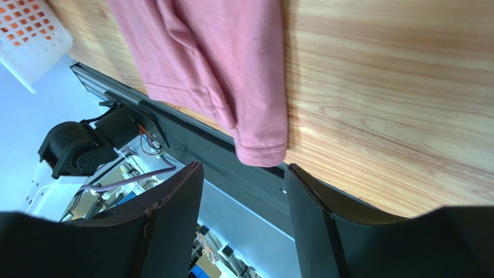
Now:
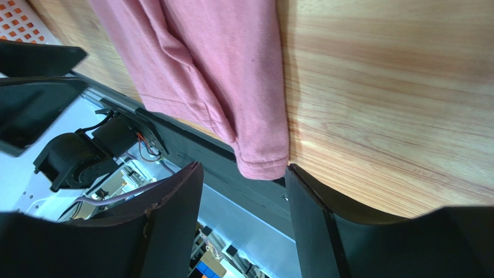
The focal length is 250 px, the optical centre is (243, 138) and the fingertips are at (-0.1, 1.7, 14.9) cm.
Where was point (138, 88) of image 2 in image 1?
[142, 77]
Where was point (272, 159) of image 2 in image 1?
[271, 145]
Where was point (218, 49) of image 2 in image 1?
[222, 32]
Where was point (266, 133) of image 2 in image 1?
[265, 116]
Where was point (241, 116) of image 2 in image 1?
[242, 101]
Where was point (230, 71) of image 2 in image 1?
[233, 55]
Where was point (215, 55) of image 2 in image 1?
[219, 38]
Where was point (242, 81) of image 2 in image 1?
[244, 64]
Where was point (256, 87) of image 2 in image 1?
[257, 67]
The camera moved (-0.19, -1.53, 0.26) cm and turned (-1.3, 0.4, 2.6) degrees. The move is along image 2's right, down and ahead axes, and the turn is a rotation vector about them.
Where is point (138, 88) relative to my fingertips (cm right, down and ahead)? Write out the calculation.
In image 1: (142, 77)
Lens distortion: small, but there's too little parallax to triangulate reliably
Depth by eye: about 27.3 cm
Right of the camera = (x - centre x) * depth / focal length = (138 - 243) * 27.3 / 250 = -11.5 cm
Down from the camera = (y - centre y) * depth / focal length = (88 - 138) * 27.3 / 250 = -5.5 cm
Offset = (right, down, depth) - fingertips = (-11.5, -5.5, 27.3) - (-0.1, 1.7, 14.9) = (-11.4, -7.2, 12.4) cm
Between the fingers? no
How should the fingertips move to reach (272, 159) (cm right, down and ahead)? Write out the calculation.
In image 1: (271, 145)
Lens distortion: small
With the camera's turn undone = (271, 145) rotated by (1.3, -0.4, -2.6) degrees = (269, 138)
Disparity in y = 138 - 159 = -21 px
Pixels from centre = 138 - 138 = 0 px
Depth = (focal length * move down - pixels from centre * move ahead) / disparity = (250 * (-1.53) - 0 * 0.26) / (-21) = (-382.5 - 0) / (-21) = -382.5 / (-21) = 18.2 cm
Right of the camera = (x - centre x) * depth / focal length = (272 - 243) * 18.2 / 250 = 2.1 cm
Down from the camera = (y - centre y) * depth / focal length = (159 - 138) * 18.2 / 250 = 1.5 cm
Offset = (right, down, depth) - fingertips = (2.1, 1.5, 18.2) - (-0.1, 1.7, 14.9) = (2.2, -0.2, 3.3) cm
Between the fingers? no
